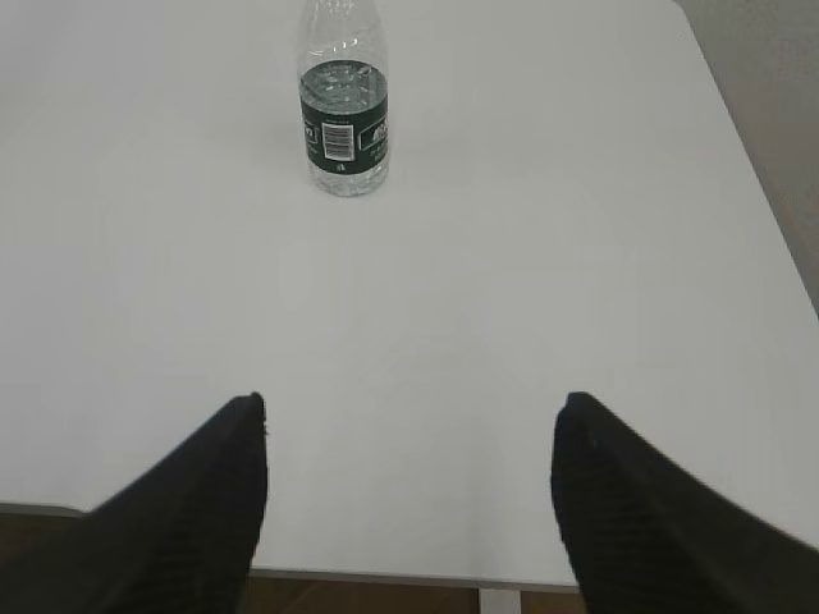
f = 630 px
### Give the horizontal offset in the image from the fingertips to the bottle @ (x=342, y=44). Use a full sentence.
The left-right offset of the bottle with respect to the end effector is 3.4 centimeters left.

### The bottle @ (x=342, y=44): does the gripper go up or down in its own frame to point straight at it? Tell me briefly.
Move the gripper up.

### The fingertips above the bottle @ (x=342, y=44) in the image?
No.

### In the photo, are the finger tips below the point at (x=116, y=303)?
Yes.

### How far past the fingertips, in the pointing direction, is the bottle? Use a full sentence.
Ignoring sideways offset, the bottle is ahead of the fingertips along the gripper's axis by 31.9 centimeters.

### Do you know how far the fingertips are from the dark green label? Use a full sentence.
The Euclidean distance from the gripper fingertips to the dark green label is 33.6 centimeters.

